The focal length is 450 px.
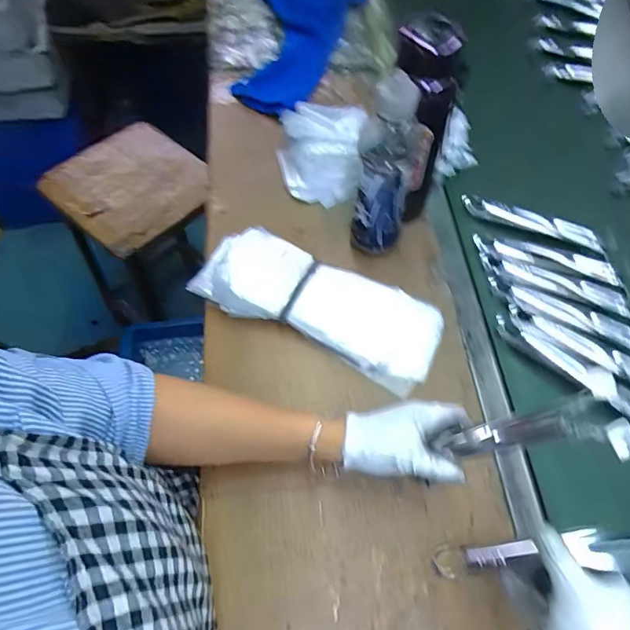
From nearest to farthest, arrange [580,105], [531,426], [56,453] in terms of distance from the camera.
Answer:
[56,453], [531,426], [580,105]

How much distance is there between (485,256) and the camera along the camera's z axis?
1.945 feet

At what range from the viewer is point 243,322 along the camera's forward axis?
558 mm

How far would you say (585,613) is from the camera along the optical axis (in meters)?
0.289

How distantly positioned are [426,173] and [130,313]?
1101 mm

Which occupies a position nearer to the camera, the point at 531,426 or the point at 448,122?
the point at 531,426

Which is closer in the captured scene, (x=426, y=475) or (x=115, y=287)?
(x=426, y=475)

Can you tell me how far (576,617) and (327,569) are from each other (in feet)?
0.715

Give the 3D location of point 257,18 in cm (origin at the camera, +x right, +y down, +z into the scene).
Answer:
(-10.8, -56.5, 91.3)

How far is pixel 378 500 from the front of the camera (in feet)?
1.479

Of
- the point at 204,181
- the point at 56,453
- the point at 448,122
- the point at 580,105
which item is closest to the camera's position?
the point at 56,453

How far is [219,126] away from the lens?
0.823 meters

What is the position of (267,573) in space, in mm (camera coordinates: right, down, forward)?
(-45, 248, 420)

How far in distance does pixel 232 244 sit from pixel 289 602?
406mm

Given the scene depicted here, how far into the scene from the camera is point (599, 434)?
0.338 m

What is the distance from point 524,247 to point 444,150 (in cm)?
16.7

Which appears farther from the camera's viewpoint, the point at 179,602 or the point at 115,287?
the point at 115,287

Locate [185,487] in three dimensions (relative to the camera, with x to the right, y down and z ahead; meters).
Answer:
(-0.140, 0.188, 0.486)

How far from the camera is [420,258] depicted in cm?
62.4

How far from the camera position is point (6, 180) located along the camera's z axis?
1.441 metres

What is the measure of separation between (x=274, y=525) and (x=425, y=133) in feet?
1.507

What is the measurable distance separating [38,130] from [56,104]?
0.100 metres

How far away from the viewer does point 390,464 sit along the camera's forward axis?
0.396 m
